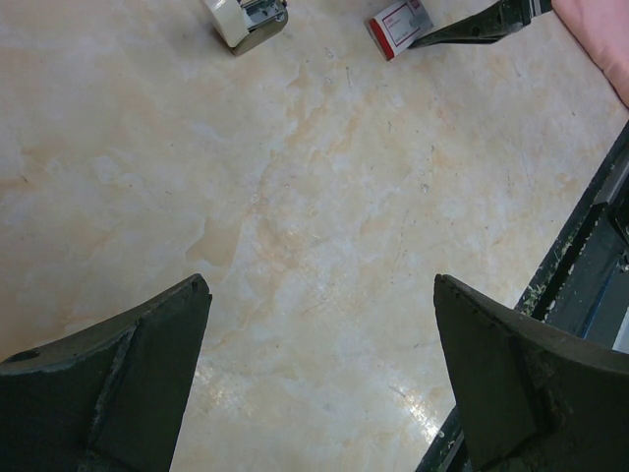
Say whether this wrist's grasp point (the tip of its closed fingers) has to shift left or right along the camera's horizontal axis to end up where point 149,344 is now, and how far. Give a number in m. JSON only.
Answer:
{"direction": "left", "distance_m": 0.045}

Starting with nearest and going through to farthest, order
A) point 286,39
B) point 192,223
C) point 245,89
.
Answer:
point 192,223
point 245,89
point 286,39

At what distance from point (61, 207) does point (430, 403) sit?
1.017 ft

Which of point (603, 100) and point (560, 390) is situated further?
point (603, 100)

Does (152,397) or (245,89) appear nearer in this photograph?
(152,397)

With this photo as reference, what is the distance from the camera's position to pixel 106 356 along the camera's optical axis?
80mm

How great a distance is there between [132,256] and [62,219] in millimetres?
41

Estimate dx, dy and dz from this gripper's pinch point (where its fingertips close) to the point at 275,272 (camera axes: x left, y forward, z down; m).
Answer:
(0.032, 0.124, 0.007)

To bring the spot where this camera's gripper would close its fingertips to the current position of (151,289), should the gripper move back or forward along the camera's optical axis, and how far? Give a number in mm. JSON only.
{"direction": "forward", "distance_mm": 82}

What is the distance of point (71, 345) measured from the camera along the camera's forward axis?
0.270ft

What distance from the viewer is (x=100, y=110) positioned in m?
0.230

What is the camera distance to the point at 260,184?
0.276 metres

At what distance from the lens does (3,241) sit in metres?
0.199

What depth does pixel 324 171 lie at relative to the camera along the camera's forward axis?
0.304 metres

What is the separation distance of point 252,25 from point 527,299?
37.9 cm

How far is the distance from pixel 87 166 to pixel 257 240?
0.112m

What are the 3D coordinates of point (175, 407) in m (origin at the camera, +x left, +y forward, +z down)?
(0.044, 0.116, 0.052)

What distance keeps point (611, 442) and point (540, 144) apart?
1.581ft

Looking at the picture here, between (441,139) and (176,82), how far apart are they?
248 mm

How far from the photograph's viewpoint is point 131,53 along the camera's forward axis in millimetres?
243

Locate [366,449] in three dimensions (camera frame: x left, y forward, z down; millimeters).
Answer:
(-35, 290, 162)

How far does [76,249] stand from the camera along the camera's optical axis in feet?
0.703

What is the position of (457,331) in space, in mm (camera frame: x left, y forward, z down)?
(-44, 122, 30)

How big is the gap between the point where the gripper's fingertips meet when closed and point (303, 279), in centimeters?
13.4

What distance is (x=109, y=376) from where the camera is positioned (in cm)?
8.1

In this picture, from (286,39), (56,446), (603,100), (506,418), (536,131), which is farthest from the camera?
(603,100)

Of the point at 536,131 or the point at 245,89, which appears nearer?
the point at 245,89
